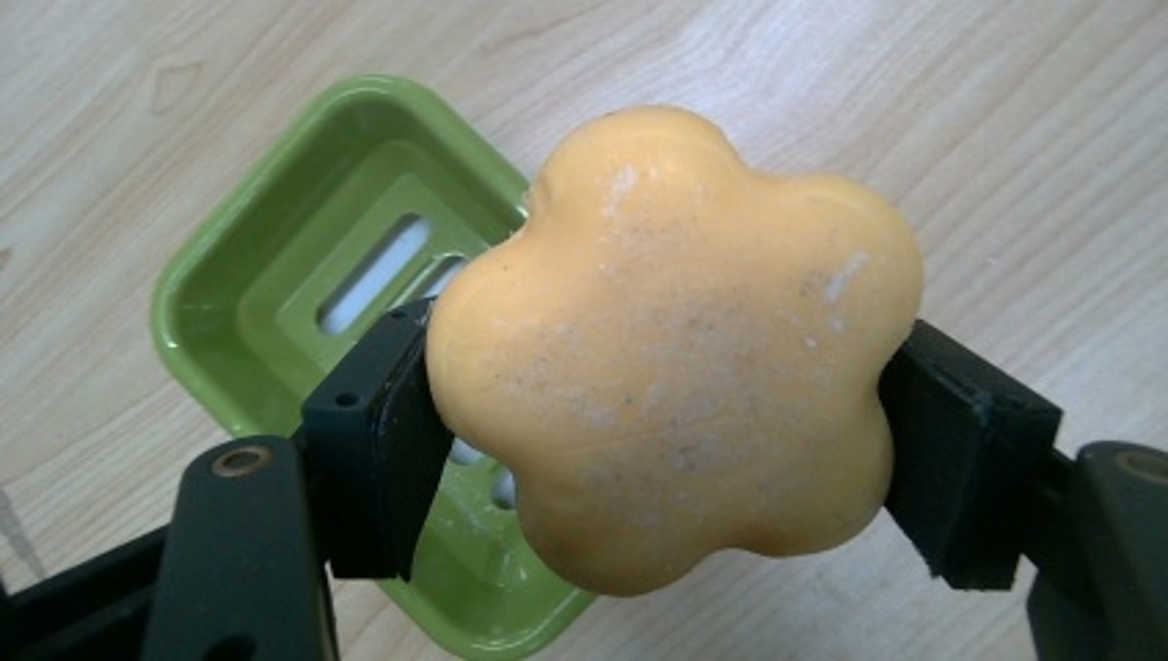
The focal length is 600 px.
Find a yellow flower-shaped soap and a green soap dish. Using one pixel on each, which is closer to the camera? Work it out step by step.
Yellow flower-shaped soap: at (662, 342), depth: about 7.0 cm
Green soap dish: at (378, 196), depth: about 16.4 cm
Comparison: 7.0 < 16.4
Closer: yellow flower-shaped soap
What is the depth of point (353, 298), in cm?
16.8
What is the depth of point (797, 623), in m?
0.167
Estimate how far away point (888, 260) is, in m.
0.070
